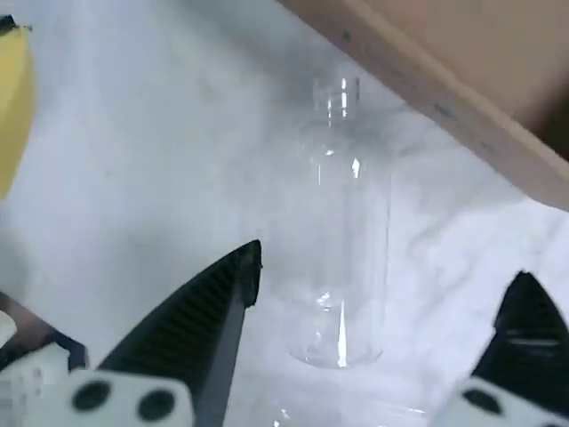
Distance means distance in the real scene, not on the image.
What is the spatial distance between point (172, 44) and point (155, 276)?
11.5 cm

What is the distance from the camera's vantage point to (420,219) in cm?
18.8

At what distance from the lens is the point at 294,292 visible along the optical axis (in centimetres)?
19.7

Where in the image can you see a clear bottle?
[341,258]

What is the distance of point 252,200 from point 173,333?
0.109 m

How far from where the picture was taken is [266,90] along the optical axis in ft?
0.628

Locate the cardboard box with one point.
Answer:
(462, 97)

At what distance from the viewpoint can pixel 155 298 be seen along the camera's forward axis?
206 mm

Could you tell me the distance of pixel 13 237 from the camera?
0.699 ft

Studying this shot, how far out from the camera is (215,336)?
0.093 meters

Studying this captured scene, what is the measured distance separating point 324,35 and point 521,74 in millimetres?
88

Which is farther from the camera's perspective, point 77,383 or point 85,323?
point 85,323

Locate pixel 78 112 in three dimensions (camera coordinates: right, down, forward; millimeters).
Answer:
(-108, -51, 203)

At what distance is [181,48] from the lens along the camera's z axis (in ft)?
0.639

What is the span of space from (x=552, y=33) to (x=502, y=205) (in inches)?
3.03

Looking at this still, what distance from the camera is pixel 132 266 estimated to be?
206 mm

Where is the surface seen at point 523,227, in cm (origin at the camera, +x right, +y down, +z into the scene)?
(10.4, 0.6, 18.2)

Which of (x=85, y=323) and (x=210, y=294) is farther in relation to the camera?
(x=85, y=323)
